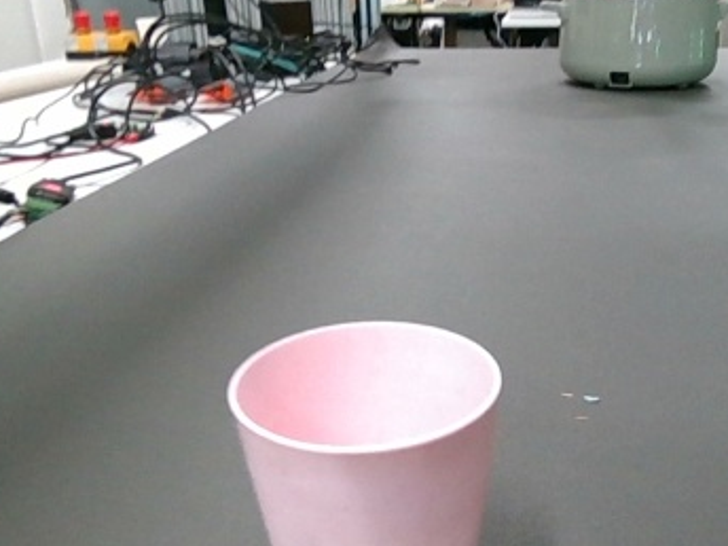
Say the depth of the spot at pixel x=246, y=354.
44.3 centimeters
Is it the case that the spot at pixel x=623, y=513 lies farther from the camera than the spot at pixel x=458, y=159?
no
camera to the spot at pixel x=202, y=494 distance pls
32.6 centimeters
